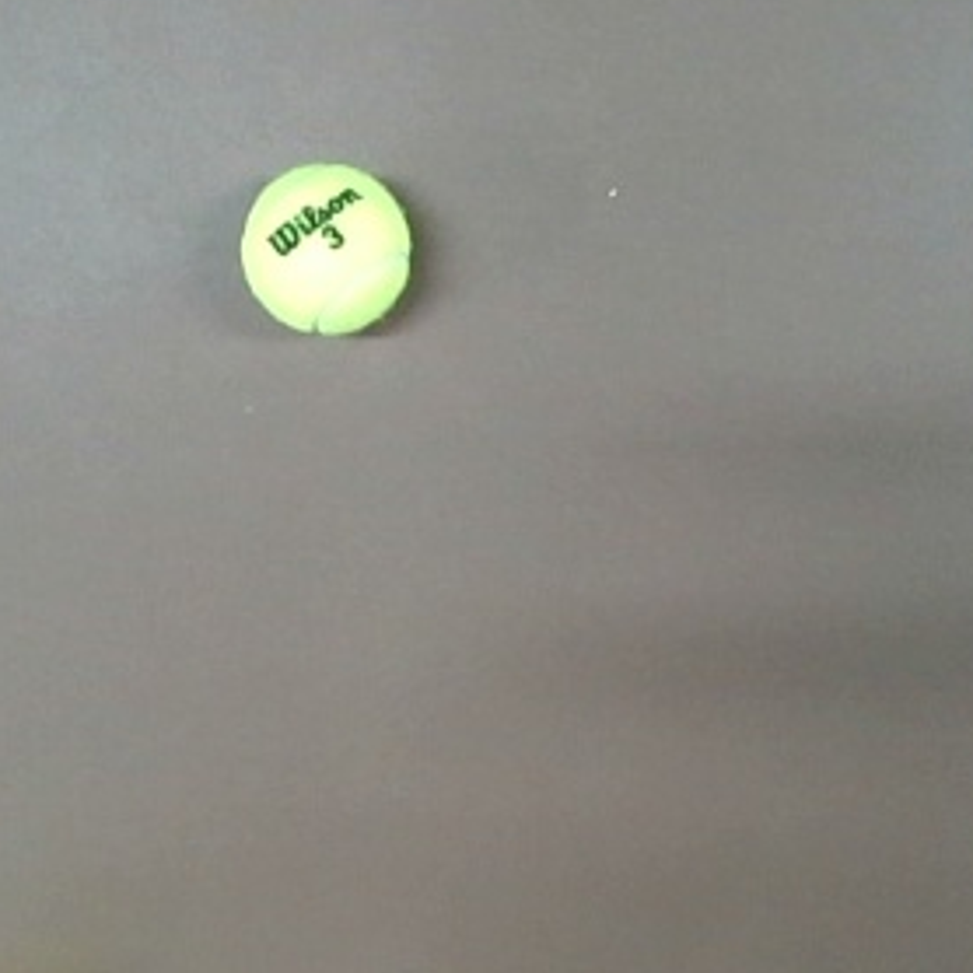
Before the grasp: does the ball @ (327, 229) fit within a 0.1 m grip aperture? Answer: Yes.
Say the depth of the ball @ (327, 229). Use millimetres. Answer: About 528 mm.
